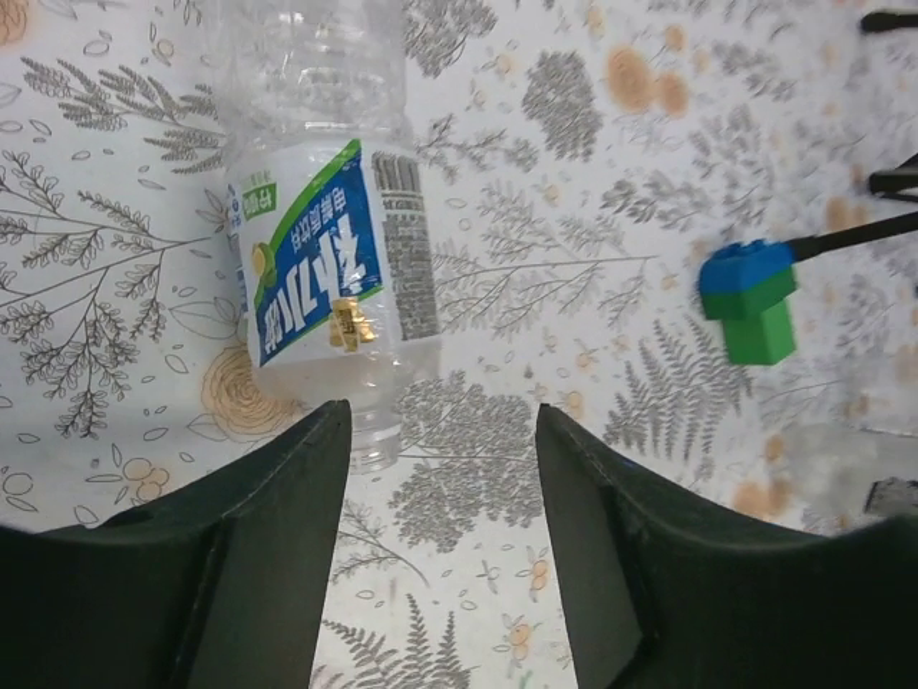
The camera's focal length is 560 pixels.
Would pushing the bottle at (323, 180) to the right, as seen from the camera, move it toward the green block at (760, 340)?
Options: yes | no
yes
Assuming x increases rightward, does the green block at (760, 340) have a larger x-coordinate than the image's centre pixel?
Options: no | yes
yes
